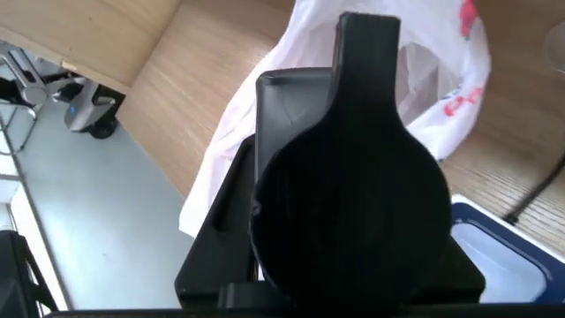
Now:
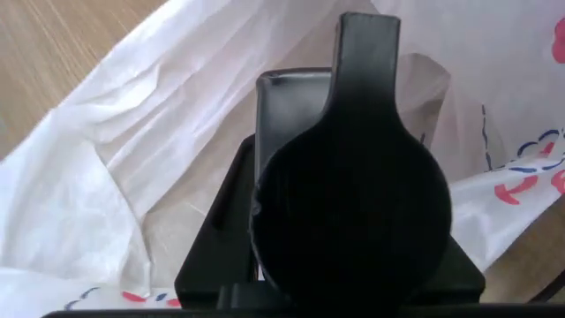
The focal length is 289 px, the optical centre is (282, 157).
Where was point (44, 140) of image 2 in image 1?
[208, 165]
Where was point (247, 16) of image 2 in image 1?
[296, 60]
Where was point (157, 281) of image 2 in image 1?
hidden
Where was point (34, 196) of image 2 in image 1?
[213, 194]
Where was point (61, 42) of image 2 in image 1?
[189, 111]
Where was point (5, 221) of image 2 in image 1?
[206, 208]
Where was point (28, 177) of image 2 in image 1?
[207, 185]
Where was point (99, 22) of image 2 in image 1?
[206, 90]
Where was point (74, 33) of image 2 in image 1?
[194, 102]
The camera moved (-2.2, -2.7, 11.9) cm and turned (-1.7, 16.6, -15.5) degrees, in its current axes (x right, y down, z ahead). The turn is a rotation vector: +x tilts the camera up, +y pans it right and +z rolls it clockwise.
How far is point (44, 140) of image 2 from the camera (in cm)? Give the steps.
Same point in image 1: (208, 165)
Lens distortion: small
With the camera's turn undone = (208, 165) rotated by (1.7, -16.6, 15.5) degrees = (112, 122)
Disparity in x = 112 − 44 = 68 px
Pixels from centre = 112 − 282 = -170 px
Depth = (focal length × move right − pixels from centre × move ahead) / disparity = (289 × (-2.2) − (-170) × 11.9) / 68 = (-635.8 − (-2023)) / 68 = 1387.2 / 68 = 20.4 cm
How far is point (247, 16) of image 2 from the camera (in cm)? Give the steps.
Same point in image 1: (296, 60)
Lens distortion: small
With the camera's turn undone = (296, 60) rotated by (1.7, -16.6, 15.5) degrees = (239, 45)
Disparity in y = 45 − 16 = 29 px
Pixels from centre = 45 − 157 = -112 px
Depth = (focal length × move down − pixels from centre × move ahead) / disparity = (289 × (-2.7) − (-112) × 11.9) / 29 = (-780.3 − (-1332.8)) / 29 = 552.5 / 29 = 19.1 cm
